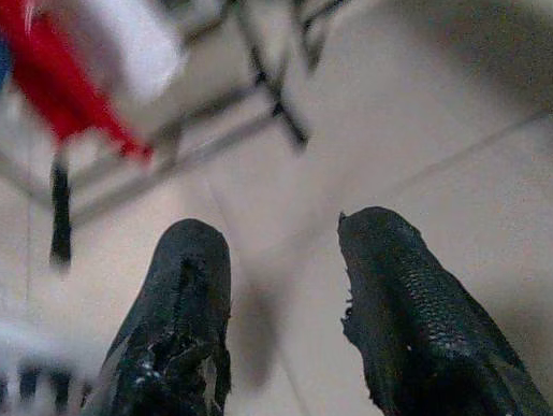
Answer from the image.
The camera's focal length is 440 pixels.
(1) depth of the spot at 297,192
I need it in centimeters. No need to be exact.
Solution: approximately 90 cm
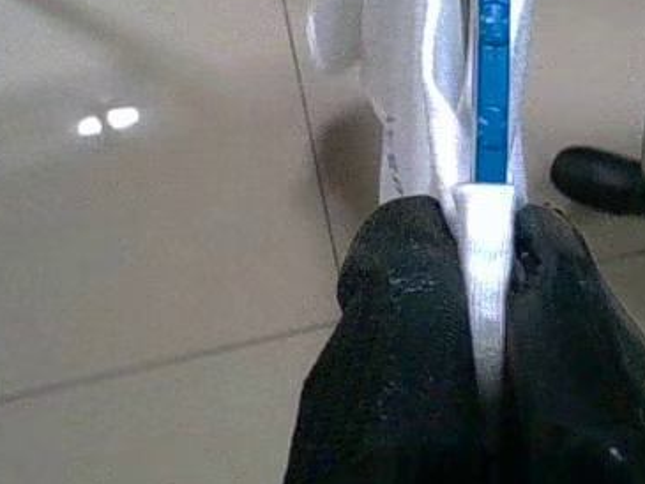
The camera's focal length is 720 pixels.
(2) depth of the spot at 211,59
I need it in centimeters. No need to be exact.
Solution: approximately 89 cm
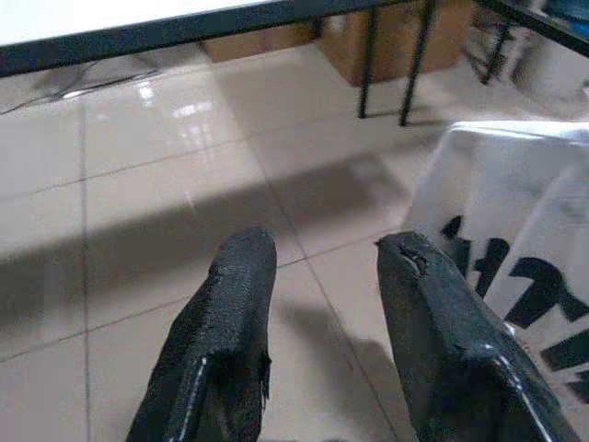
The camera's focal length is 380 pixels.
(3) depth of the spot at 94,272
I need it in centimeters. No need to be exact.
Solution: approximately 93 cm
